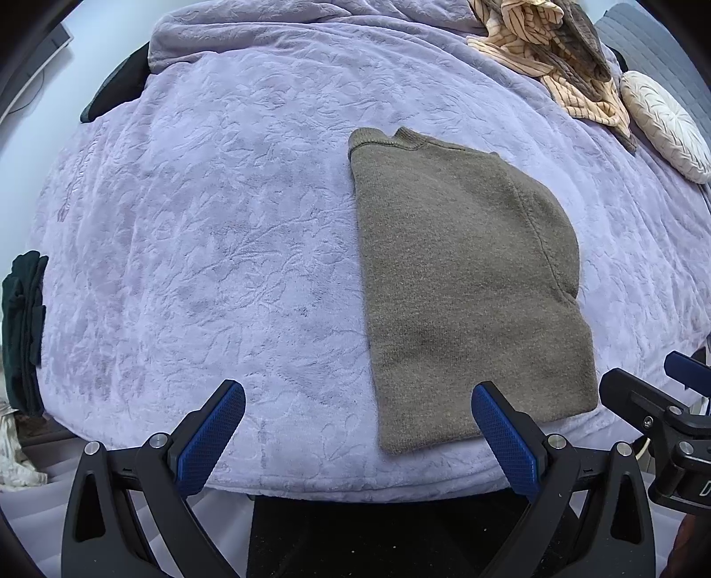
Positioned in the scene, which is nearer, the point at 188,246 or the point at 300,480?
the point at 300,480

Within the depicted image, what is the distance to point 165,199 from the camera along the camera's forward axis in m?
0.29

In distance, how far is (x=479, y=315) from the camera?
0.22 m

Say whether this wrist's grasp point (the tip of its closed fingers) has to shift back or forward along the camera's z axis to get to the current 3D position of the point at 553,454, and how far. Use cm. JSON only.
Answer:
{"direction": "back", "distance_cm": 7.6}

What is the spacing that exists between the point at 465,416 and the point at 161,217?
1.372ft

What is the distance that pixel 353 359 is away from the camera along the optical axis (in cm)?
24.8

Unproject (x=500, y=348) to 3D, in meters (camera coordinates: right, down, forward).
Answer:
(0.129, 0.043, 0.217)

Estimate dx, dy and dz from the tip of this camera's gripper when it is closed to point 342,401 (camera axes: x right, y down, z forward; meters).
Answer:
(-0.012, 0.058, 0.107)

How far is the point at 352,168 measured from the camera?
0.907ft

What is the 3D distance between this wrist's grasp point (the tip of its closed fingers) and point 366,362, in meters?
0.12

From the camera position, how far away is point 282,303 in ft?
0.86

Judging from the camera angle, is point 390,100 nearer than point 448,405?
No

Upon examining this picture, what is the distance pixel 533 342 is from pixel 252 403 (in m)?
0.27

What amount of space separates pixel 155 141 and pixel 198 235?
237 mm

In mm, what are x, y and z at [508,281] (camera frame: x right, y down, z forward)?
(141, -17, 224)

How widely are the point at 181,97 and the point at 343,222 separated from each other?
422 mm

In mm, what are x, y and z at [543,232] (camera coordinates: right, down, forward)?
(193, -70, 227)

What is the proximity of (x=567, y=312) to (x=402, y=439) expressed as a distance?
199mm

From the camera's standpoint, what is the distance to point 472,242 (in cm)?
22.7

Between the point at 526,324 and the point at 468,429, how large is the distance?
111 mm

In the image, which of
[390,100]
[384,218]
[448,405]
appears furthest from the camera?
[390,100]

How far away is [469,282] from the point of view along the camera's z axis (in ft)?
0.73

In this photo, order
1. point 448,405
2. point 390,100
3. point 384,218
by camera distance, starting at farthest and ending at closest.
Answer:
point 390,100, point 384,218, point 448,405

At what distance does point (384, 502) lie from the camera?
23.1 cm

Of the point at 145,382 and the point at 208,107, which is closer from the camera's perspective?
the point at 145,382

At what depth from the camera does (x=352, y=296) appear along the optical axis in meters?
0.26

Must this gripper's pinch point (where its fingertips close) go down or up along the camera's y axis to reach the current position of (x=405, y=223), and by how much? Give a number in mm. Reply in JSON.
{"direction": "up", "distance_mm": 103}
